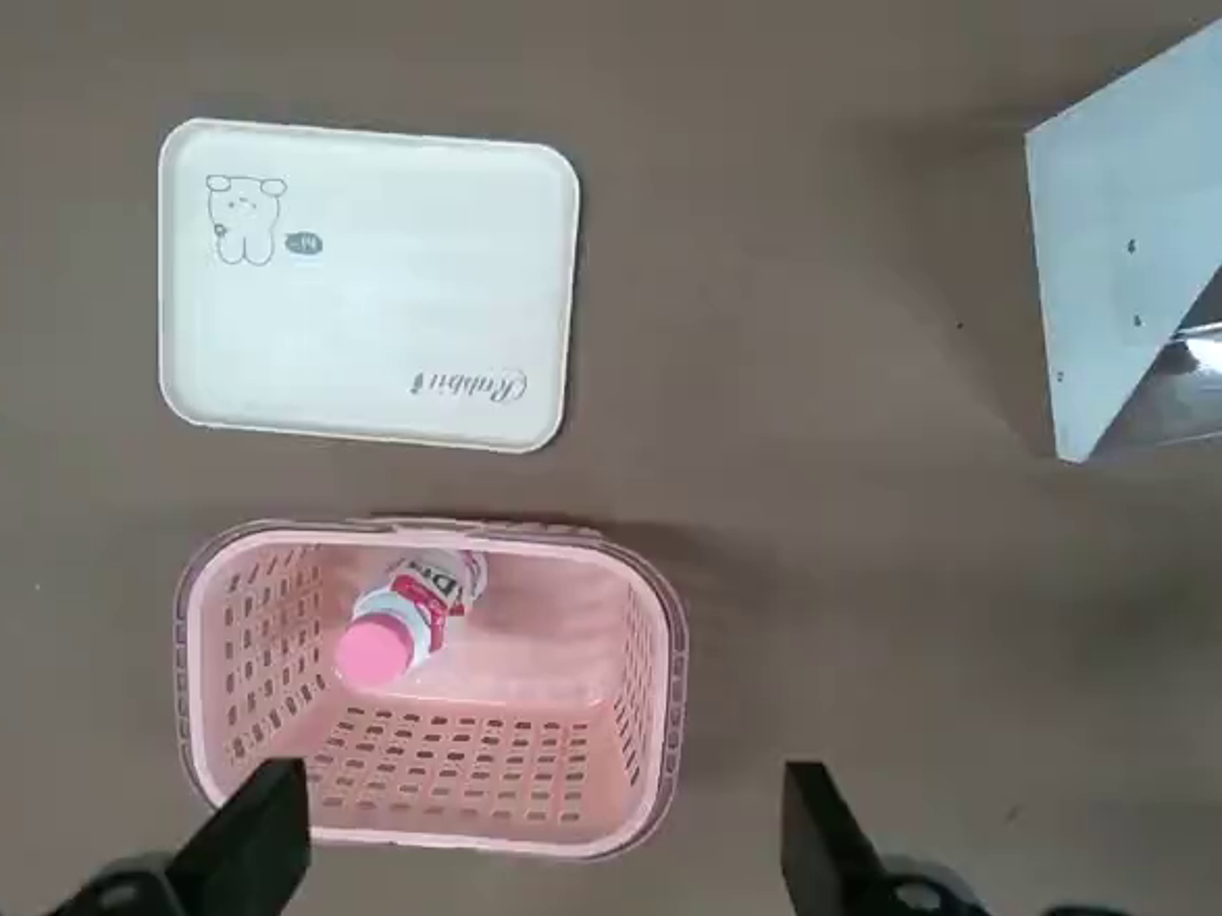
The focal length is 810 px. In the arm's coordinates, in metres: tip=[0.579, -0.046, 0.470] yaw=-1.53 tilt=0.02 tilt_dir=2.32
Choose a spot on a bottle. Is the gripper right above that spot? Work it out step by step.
Bottle: pixel (396, 629)
Spot straight below the gripper: (602, 491)
Offset right in the image: about -0.108 m
Offset up in the image: about -0.053 m
Image right, in the arm's axes = (cos(yaw), sin(yaw)) = (cos(-1.53), sin(-1.53)) = (0.041, -0.999)
Image up, in the arm's axes = (-sin(yaw), cos(yaw)) = (0.999, 0.041)
Move = offset right * image right + offset up * image up = -0.108 * (0.041, -0.999) + (-0.053) * (0.999, 0.041) = (-0.057, 0.106) m
New position = tip + move = (0.579, -0.046) + (-0.057, 0.106) = (0.522, 0.060) m
Distance to move = sqrt((-0.057)^2 + 0.106^2) = 0.120 m
Lined up (within 0.02 m)? 0.120 >= 0.02, so no
